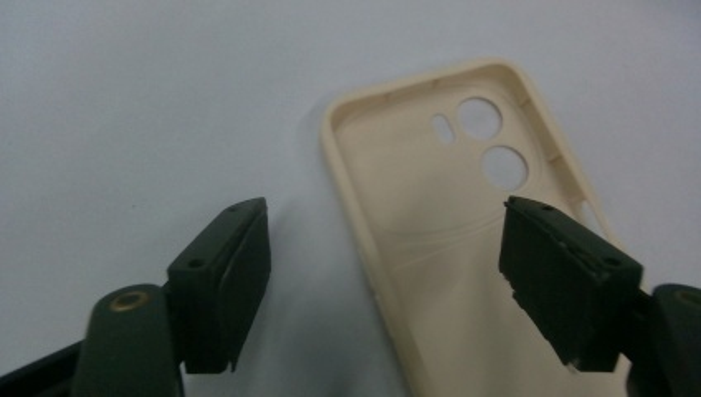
In terms of distance to the camera, between pixel (672, 53) and pixel (429, 75) the larger belongs to pixel (672, 53).
From the lens, pixel (404, 376) is about 10.8 cm away.
The phone case at (445, 248) sits 12.0 cm from the camera.
In camera coordinates, pixel (197, 181) has a depth of 11.6 cm.
The camera sees pixel (630, 91) at a depth of 15.2 cm.
